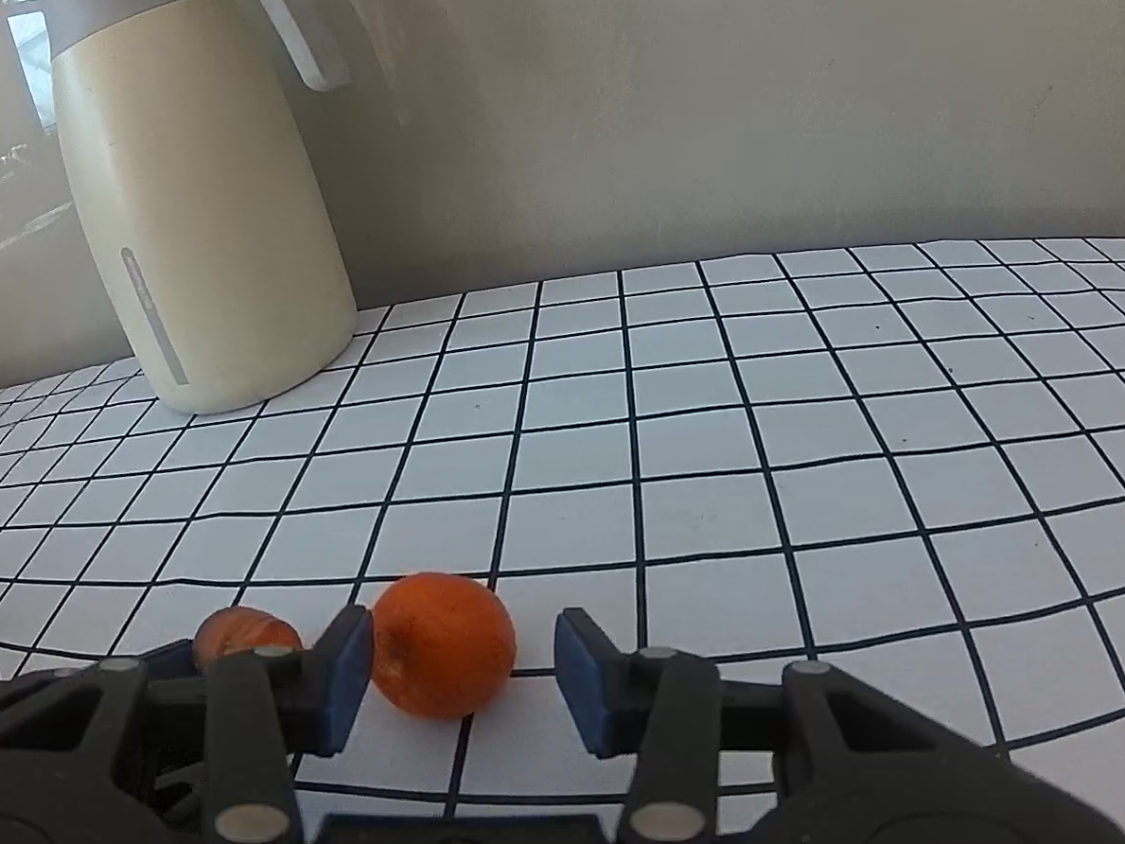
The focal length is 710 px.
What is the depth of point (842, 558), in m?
0.19
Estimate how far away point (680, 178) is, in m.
0.39
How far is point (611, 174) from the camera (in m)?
0.39
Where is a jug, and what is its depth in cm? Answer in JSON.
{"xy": [198, 199], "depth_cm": 30.8}
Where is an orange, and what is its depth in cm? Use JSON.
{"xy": [445, 639], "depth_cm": 16.7}
